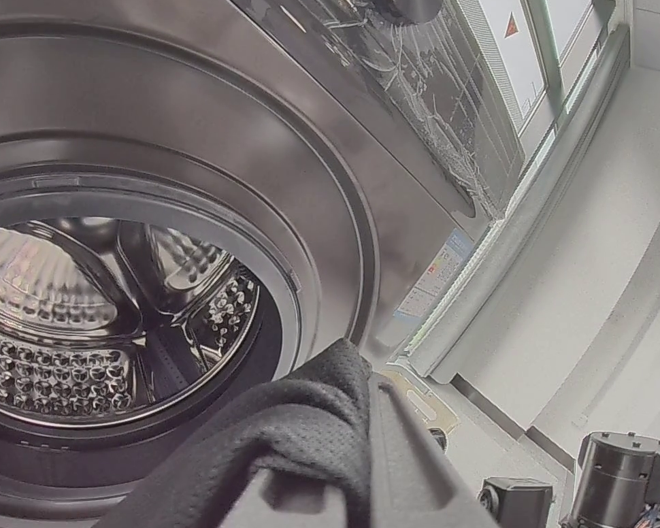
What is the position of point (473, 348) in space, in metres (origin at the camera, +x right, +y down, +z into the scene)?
(0.933, 0.585, 2.248)

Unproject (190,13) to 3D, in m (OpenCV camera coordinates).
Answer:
(-0.063, -0.106, 0.123)

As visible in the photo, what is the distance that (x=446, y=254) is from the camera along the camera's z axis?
1.202ft

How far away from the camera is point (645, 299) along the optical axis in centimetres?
185.1

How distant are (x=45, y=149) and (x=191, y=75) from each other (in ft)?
0.253

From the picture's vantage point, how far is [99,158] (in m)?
0.147

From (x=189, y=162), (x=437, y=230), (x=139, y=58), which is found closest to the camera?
(x=139, y=58)

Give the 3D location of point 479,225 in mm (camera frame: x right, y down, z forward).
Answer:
(166, -39, 373)

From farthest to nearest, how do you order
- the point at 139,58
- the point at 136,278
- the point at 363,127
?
1. the point at 136,278
2. the point at 363,127
3. the point at 139,58

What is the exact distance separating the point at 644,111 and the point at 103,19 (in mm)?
3001

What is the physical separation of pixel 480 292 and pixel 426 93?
6.744 ft

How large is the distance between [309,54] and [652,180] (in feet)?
8.831

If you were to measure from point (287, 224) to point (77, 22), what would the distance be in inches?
6.62

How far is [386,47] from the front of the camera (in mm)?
177

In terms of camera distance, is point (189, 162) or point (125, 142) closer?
point (125, 142)

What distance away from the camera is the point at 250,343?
14.23 inches

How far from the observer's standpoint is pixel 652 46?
1.590 m

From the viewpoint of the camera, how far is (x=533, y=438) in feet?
7.076

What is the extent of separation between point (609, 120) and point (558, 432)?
2.199 meters

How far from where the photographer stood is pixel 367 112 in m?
0.202

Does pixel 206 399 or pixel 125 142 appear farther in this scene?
pixel 206 399

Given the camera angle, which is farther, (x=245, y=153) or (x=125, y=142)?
(x=245, y=153)

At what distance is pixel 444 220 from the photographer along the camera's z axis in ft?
1.062
